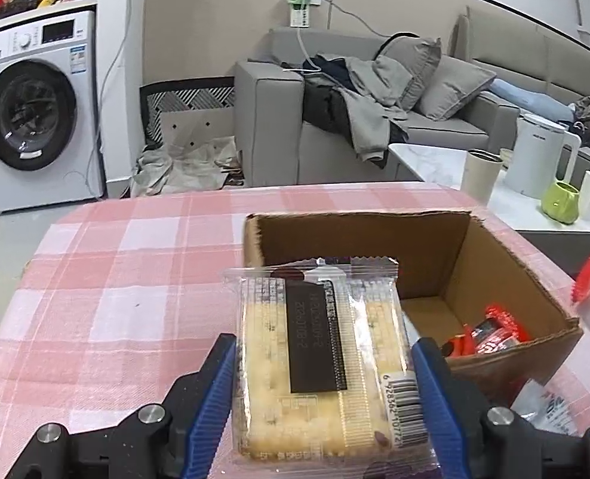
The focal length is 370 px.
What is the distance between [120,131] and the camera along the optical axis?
145.6 cm

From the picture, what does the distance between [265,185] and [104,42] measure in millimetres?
970

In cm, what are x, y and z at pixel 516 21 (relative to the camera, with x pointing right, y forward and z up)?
(171.2, 214.8, 178.6)

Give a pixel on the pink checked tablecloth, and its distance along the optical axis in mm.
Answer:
[98,328], 316 mm

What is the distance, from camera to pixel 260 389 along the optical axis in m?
0.094

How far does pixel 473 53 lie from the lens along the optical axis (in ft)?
7.052

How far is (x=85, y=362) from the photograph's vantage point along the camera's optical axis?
0.278 meters

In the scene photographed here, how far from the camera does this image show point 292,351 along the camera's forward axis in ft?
0.324

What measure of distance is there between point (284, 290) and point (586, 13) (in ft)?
13.723

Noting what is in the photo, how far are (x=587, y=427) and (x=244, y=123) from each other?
162.5 centimetres

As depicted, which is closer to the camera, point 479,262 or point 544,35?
point 479,262

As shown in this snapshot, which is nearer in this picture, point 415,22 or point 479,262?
point 479,262

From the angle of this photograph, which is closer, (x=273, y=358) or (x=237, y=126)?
(x=273, y=358)

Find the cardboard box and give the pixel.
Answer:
[277, 232]

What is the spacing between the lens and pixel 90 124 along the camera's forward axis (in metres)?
1.366

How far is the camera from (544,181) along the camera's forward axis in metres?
0.899

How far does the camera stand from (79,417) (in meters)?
0.229

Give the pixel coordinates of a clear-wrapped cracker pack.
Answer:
(319, 368)

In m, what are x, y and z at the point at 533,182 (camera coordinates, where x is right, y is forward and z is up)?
(0.702, 0.913, 0.178)

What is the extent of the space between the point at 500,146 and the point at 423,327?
1.786 meters
